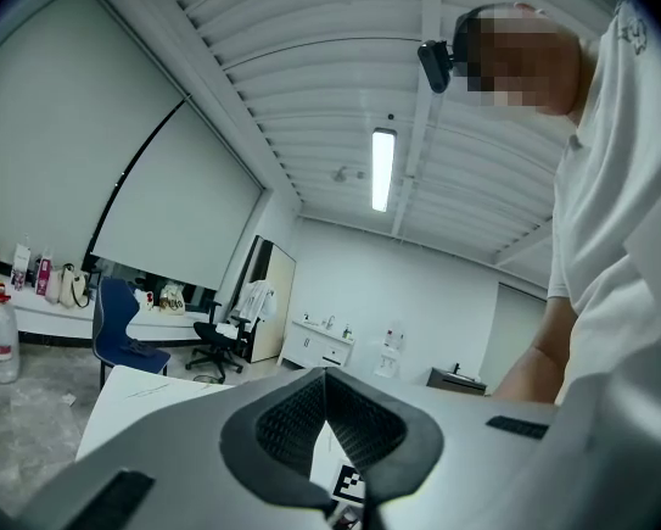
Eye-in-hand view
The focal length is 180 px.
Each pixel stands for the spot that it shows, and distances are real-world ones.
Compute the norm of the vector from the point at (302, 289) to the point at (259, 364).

The straight-line distance between the point at (302, 289) and the point at (259, 364) is 165.0 centimeters.

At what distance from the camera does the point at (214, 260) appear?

The camera sees the point at (214, 260) at a depth of 250.4 centimeters.

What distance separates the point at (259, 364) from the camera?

The estimated depth of the point at (259, 364) from the camera is 252.7 centimeters.

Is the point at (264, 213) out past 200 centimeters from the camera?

yes

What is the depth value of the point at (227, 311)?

In this image, the depth of the point at (227, 311) is roughly 259.9 centimeters.

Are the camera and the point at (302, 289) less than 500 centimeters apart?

yes

